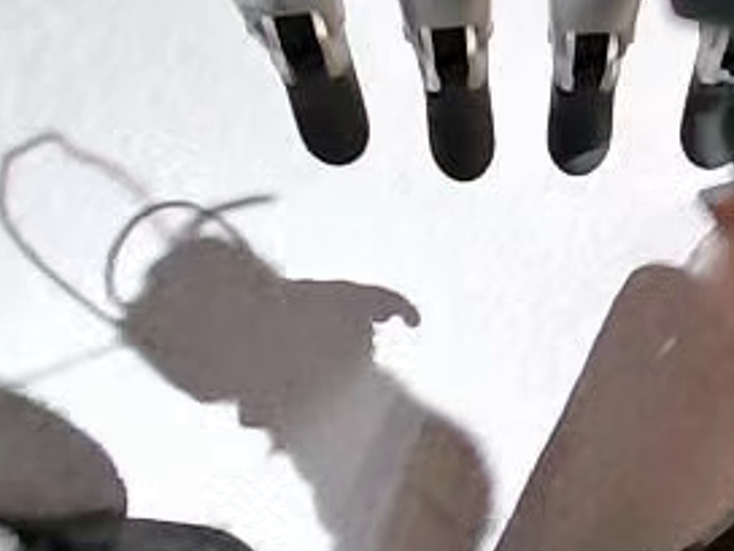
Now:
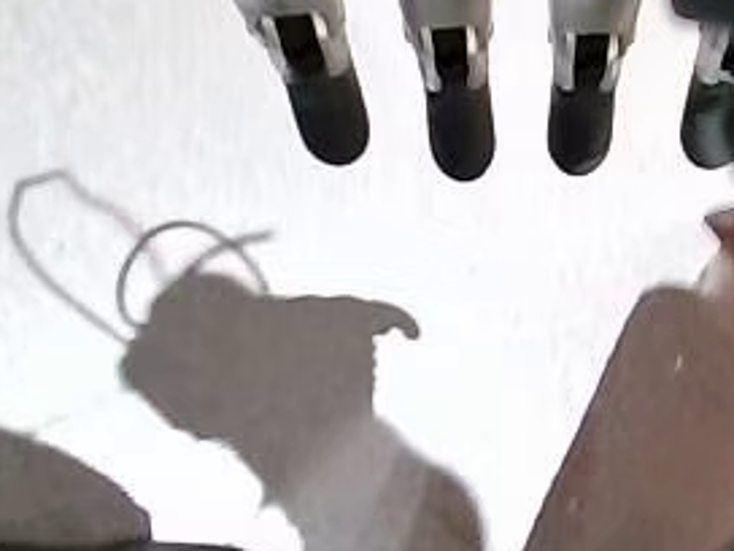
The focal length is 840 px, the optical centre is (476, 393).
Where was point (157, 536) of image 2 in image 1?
[130, 510]
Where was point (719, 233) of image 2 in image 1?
[712, 211]
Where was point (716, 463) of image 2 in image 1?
[703, 444]
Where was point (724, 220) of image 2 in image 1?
[718, 196]
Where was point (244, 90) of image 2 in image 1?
[220, 48]
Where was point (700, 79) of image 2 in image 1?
on the gripper
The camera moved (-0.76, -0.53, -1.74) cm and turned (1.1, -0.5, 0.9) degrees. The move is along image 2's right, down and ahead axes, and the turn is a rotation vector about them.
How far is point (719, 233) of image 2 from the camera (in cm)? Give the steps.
In image 1: (712, 211)
Lens distortion: small
Corrected for the turn = (712, 211) rotated by (-1.1, 0.5, -0.9) degrees = (716, 224)
Disparity in y = 224 - 233 = -9 px, too small to triangulate
Depth ≈ 64.8 cm
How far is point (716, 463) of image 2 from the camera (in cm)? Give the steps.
In image 1: (703, 444)
Lens distortion: small
Corrected for the turn = (703, 444) rotated by (-1.1, 0.5, -0.9) degrees = (712, 457)
Disparity in y = 457 - 463 = -6 px, too small to triangulate
Depth ≈ 63.1 cm
